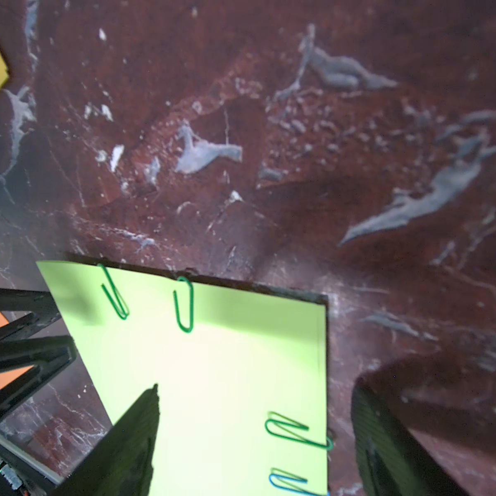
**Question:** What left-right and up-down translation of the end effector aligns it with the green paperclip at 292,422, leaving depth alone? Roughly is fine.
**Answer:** right by 15 mm, then down by 24 mm

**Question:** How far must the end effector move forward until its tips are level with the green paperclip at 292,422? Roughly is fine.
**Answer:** 9 mm

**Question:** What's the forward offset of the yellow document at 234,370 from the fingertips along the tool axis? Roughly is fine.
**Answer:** 21 mm

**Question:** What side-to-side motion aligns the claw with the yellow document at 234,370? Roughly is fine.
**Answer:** left by 9 mm

